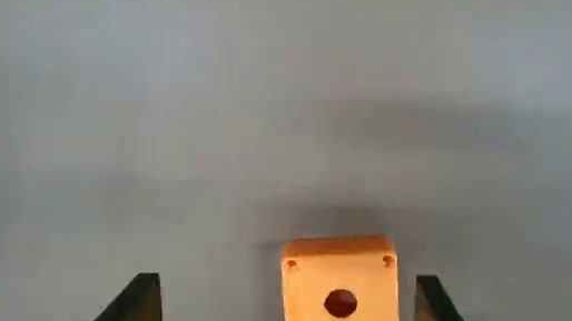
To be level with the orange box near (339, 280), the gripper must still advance 4.8 inches.
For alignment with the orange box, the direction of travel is right.
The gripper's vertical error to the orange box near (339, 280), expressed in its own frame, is 2.2 inches down.
